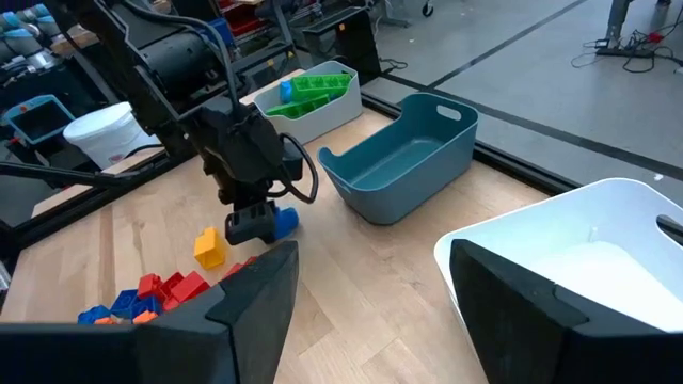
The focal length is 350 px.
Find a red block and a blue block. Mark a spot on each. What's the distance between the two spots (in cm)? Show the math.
Red block: pixel (184, 289), depth ≈ 42.9 cm
Blue block: pixel (126, 300), depth ≈ 45.0 cm
Offset in the image plane ≈ 8.8 cm
Depth offset = 45.0 − 42.9 = 2.1 cm
Straight-line distance = √(offset in the image plane² + depth offset²) = √(8.8² + 2.1²) = 9.0 cm
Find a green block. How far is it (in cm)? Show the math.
Position in the image: (326, 84)
Edges: (293, 88), (348, 86)
Size in the image = √((348 − 293)² + (88 − 86)²) = 55 px
Physical size ≈ 10.7 cm
Distance from the camera = focal length × physical size ÷ size in the image = 350 × 10.7 ÷ 55 = 68.1 cm
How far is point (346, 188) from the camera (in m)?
0.417
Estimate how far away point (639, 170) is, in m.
1.521
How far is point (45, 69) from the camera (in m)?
2.062
